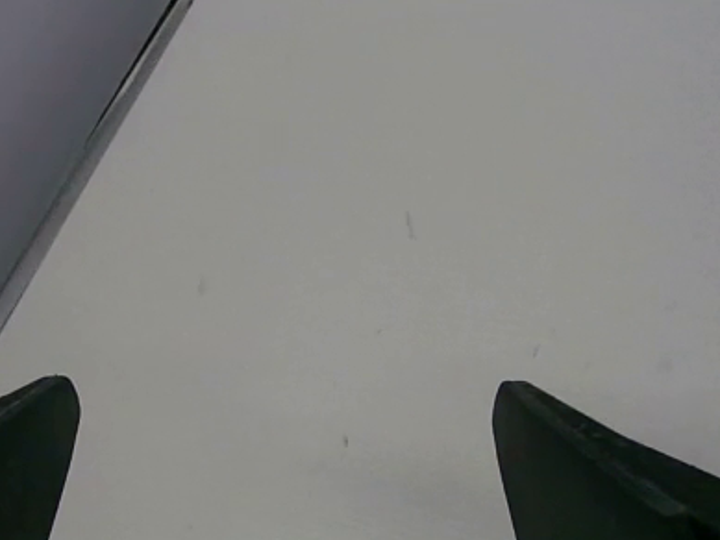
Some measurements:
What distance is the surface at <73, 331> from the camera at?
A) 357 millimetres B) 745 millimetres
A)
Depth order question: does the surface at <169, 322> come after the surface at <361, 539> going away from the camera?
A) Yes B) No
A)
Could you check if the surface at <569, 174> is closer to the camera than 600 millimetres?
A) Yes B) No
A)
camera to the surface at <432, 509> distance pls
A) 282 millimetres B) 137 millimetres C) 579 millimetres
A)
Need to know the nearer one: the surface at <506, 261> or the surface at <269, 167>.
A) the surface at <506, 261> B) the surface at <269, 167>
A)
